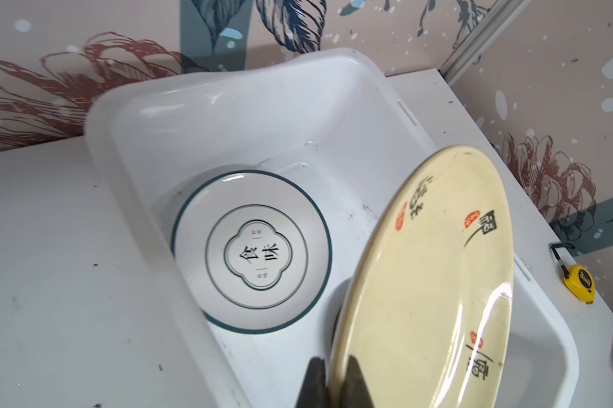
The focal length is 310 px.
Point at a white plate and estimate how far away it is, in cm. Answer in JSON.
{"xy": [252, 252], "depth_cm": 35.9}
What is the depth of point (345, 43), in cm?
51.5
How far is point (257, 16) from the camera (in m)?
0.38
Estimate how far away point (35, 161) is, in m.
0.32
